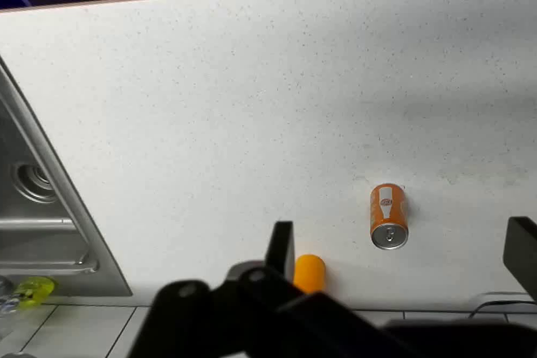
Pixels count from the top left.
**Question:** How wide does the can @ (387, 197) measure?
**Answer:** 5.1 centimeters

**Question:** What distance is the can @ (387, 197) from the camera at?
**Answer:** 60.5 centimeters

